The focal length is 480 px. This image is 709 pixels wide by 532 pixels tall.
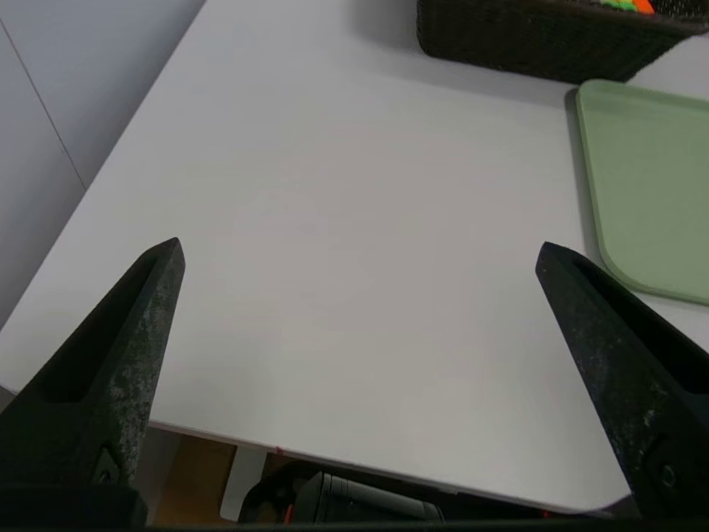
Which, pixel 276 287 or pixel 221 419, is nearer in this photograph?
pixel 221 419

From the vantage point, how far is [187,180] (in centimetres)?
39.6

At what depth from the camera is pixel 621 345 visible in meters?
0.09

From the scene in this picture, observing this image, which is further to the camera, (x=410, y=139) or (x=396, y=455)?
(x=410, y=139)

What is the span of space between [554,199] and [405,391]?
9.20 inches

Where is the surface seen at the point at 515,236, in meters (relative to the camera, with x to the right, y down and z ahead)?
(0.133, -0.024, 0.406)

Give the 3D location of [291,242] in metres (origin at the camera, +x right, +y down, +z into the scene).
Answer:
(-0.050, -0.018, 0.375)

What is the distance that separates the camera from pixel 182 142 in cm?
42.0

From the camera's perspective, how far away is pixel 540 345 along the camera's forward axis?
35.2 centimetres

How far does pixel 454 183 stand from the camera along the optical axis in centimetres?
43.2

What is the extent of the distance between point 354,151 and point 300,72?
4.93 inches

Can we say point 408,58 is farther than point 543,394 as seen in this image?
Yes

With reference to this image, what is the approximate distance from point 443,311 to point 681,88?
17.13 inches

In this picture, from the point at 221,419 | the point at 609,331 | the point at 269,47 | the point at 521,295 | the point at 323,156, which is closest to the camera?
the point at 609,331

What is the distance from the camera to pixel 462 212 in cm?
41.4

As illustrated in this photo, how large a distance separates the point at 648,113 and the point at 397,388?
16.72 inches

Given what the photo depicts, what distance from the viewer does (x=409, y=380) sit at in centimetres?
32.4

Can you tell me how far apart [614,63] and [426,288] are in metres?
0.34

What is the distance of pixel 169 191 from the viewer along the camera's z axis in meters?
0.39

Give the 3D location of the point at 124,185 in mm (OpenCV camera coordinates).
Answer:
(-192, -67, 386)

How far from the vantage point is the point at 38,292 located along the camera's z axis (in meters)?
0.32

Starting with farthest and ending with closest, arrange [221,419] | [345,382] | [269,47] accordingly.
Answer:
1. [269,47]
2. [345,382]
3. [221,419]

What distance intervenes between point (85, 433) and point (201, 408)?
0.25 m
